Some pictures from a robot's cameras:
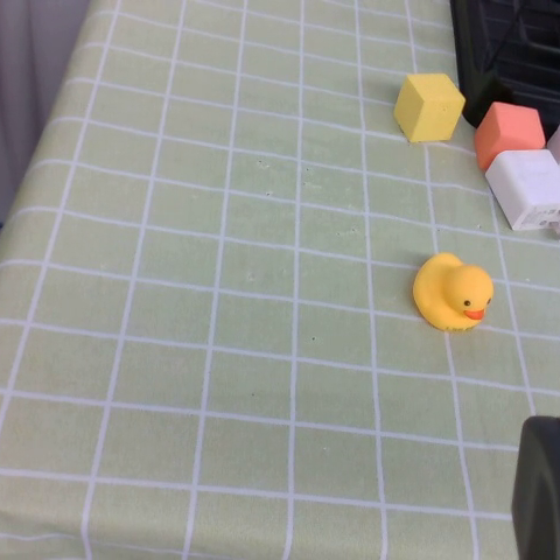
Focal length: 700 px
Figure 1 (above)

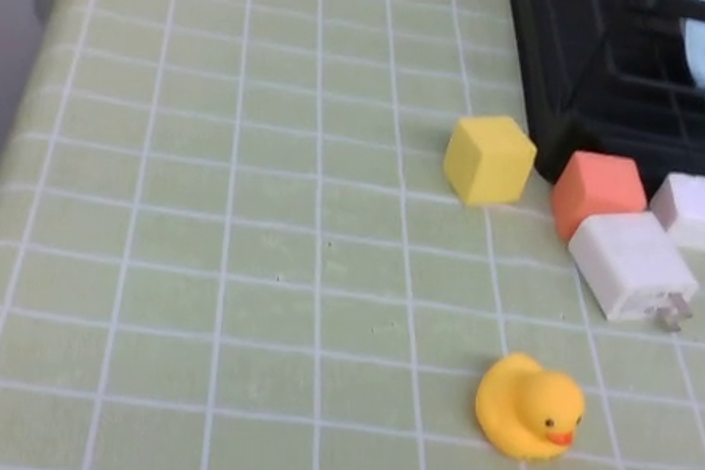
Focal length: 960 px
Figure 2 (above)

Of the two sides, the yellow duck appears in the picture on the right.
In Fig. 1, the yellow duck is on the right.
